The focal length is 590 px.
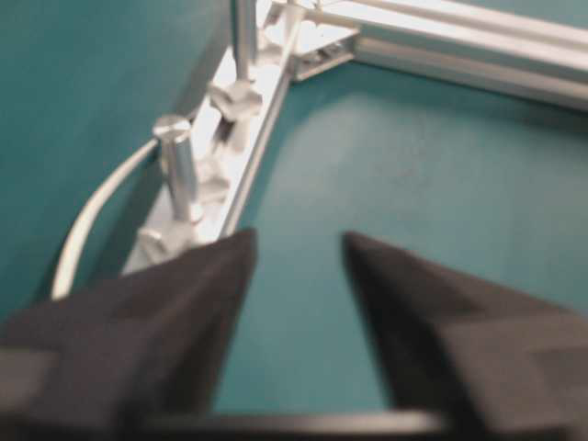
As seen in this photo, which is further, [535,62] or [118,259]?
[535,62]

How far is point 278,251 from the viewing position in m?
0.254

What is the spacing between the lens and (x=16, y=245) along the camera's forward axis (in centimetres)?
24.9

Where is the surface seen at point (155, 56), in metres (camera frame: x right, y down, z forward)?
(-0.069, -0.086, 0.314)

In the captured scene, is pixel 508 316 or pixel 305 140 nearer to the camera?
pixel 508 316

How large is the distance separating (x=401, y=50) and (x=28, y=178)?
0.195 m

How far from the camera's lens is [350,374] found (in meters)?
0.225

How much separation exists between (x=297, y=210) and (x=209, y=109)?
59mm

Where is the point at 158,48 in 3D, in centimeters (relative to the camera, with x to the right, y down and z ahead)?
(-6.8, -9.2, 31.7)

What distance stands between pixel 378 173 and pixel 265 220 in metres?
0.060

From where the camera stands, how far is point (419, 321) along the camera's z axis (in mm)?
87

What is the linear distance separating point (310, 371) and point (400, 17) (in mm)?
181

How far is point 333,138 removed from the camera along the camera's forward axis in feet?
0.950

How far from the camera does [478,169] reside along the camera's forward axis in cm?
28.3

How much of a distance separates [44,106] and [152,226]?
116 millimetres

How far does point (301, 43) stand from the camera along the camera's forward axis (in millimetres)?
287

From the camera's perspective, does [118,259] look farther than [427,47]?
No

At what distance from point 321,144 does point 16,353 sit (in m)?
0.226

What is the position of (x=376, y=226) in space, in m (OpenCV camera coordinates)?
(0.042, 0.004, 0.263)

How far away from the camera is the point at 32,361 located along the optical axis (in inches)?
2.83

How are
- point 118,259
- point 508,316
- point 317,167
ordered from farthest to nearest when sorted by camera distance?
point 317,167 > point 118,259 > point 508,316

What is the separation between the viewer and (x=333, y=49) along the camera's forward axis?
296mm

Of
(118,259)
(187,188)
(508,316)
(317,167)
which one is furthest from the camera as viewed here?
(317,167)
